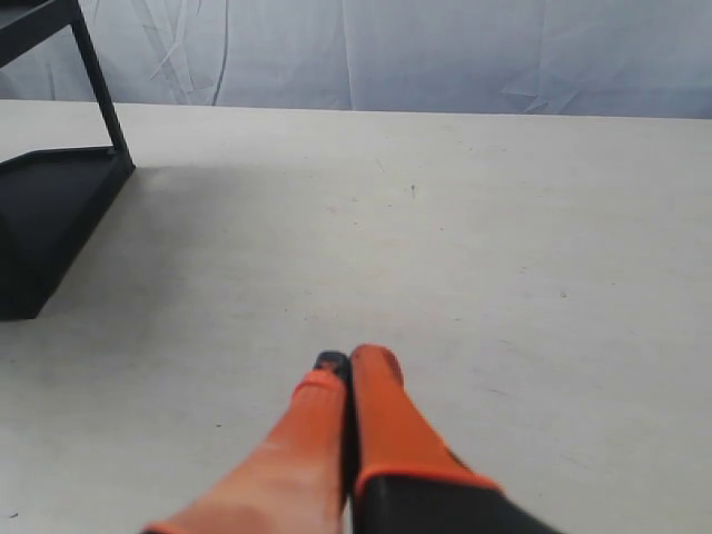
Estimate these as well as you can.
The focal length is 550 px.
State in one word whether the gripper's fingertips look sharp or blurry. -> blurry
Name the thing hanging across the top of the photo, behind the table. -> a pale wrinkled fabric sheet
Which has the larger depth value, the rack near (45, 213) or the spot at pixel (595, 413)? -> rack near (45, 213)
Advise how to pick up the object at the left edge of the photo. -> grip its slanted upright bar
